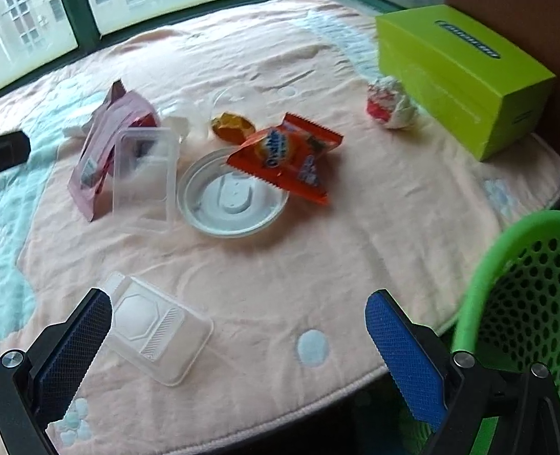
<question>Find which of the spot at [82, 426] and the spot at [83, 105] lies farther from the camera.</question>
<answer>The spot at [83, 105]</answer>
<question>Find the depth of the spot at [180, 35]. Round it.</question>
<answer>Approximately 52cm</answer>
<question>Which is closer to where the photo was taken from, the spot at [280, 373] or the spot at [445, 266]?</question>
<answer>The spot at [280, 373]</answer>
